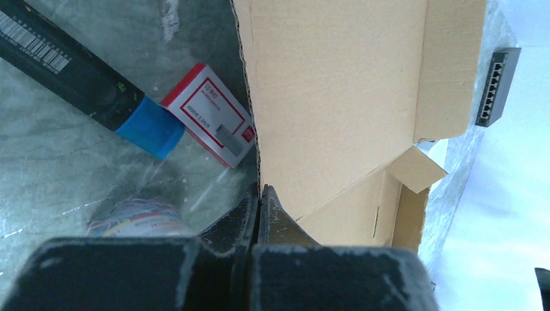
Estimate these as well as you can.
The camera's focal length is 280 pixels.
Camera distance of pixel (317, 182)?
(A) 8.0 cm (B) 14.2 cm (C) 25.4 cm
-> C
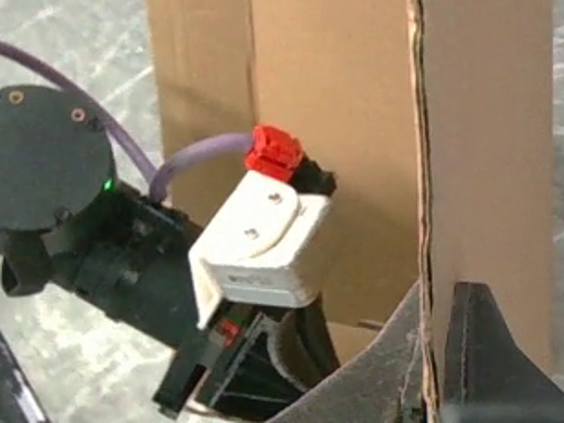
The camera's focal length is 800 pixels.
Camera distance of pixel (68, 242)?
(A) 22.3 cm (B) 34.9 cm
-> B
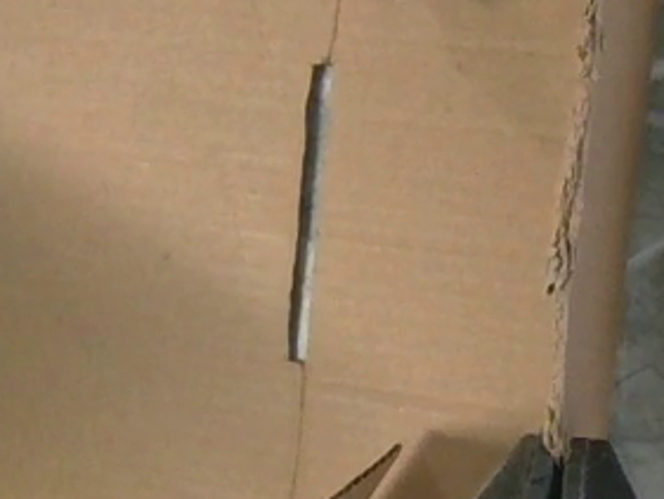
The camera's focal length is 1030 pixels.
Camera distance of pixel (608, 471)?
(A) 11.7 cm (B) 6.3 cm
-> A
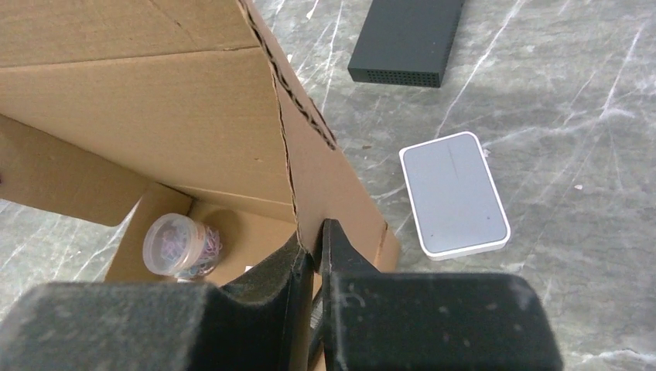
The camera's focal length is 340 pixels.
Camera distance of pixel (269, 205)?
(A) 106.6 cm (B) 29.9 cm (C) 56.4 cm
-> B
